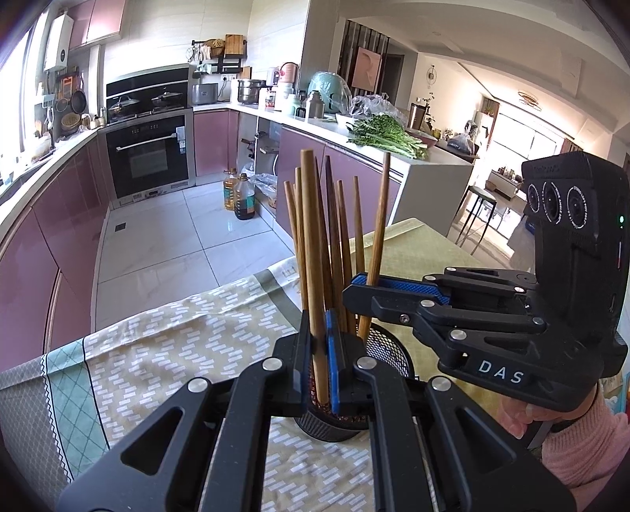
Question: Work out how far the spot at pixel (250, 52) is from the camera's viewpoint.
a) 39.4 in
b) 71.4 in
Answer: b)

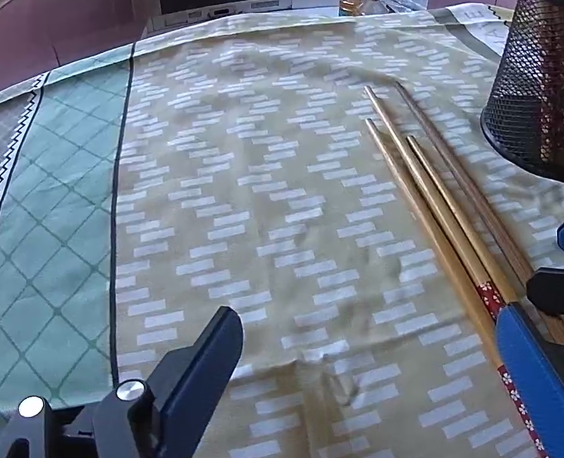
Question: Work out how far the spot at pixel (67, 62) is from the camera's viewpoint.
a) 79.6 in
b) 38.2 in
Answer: b)

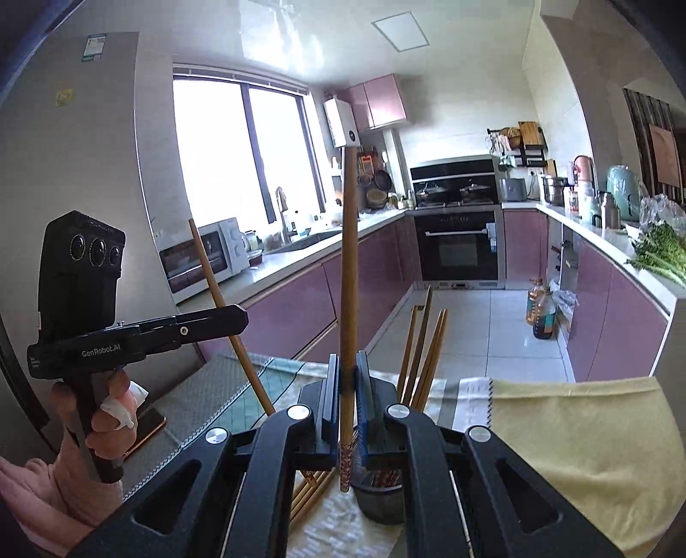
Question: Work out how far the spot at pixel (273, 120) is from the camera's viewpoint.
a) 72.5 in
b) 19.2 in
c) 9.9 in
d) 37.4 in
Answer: a)

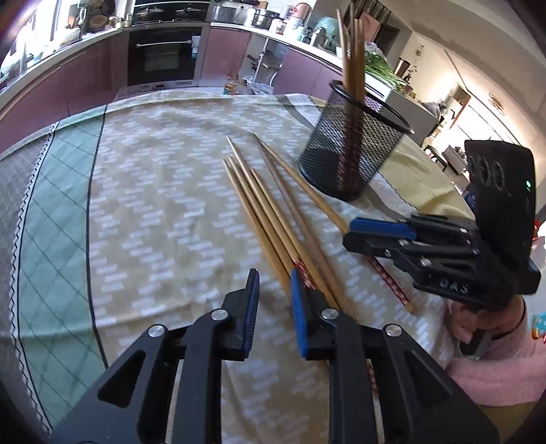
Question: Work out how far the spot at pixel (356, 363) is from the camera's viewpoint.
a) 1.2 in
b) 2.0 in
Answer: b)

